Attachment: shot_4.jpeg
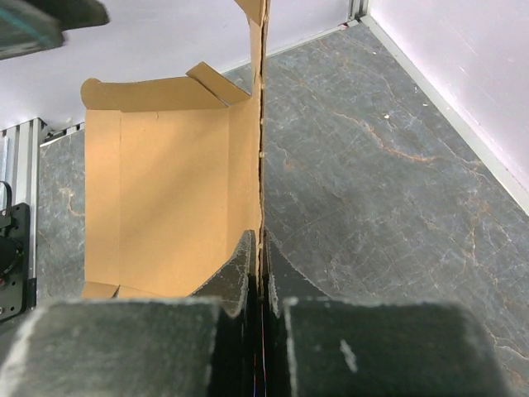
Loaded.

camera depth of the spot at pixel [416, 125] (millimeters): 521
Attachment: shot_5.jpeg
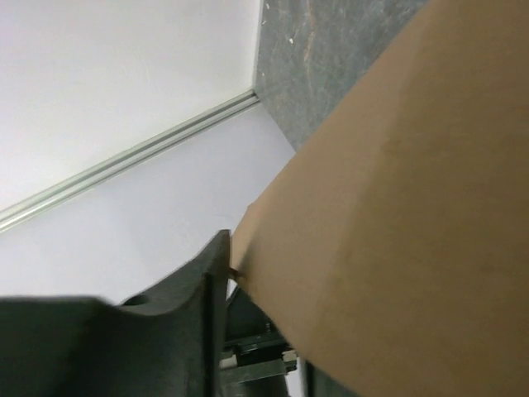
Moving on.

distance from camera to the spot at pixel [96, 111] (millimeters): 556
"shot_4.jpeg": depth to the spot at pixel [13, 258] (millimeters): 506
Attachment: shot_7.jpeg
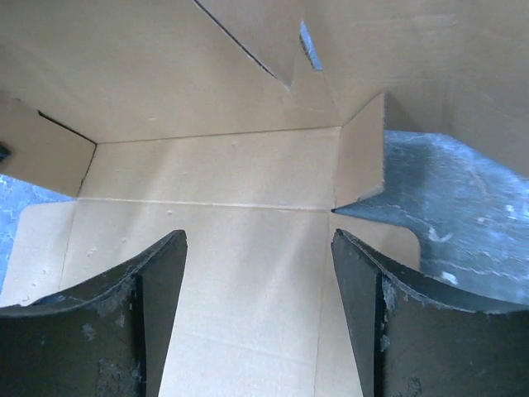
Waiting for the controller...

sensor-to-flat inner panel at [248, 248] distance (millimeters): 238
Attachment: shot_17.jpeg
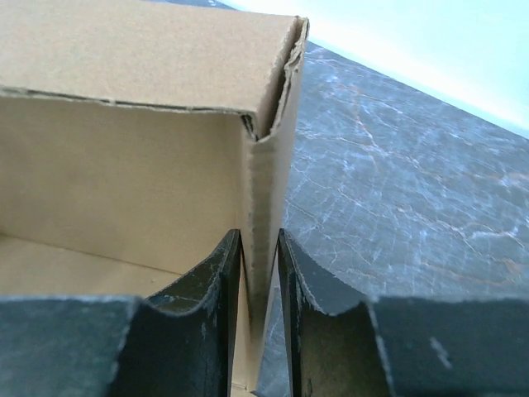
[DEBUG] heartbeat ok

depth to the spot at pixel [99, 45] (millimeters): 112
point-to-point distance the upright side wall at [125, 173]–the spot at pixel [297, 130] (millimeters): 173
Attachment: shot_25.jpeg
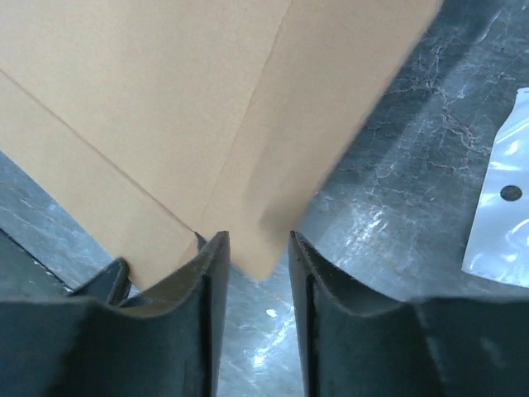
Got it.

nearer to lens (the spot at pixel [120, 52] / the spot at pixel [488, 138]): spot at pixel [488, 138]
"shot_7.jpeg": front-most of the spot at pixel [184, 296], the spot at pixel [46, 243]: spot at pixel [184, 296]
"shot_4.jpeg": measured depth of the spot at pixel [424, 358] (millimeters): 30
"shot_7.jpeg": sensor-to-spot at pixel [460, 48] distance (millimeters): 142
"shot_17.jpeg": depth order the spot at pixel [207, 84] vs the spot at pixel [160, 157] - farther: spot at pixel [160, 157]
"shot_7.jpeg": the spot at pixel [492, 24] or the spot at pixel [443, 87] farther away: spot at pixel [443, 87]
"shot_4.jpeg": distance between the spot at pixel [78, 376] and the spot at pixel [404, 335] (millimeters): 31
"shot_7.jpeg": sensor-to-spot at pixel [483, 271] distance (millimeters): 177
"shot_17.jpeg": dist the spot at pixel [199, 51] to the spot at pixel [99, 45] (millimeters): 36
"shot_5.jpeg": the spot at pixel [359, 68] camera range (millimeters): 381
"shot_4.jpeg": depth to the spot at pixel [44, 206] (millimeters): 568
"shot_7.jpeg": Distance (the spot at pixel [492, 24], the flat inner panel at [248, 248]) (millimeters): 184
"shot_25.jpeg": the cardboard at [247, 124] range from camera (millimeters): 184
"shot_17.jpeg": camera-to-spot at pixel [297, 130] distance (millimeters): 306
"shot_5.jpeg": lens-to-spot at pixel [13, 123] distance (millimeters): 484
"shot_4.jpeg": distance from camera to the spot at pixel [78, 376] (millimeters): 29
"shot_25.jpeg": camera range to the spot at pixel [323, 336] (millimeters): 62
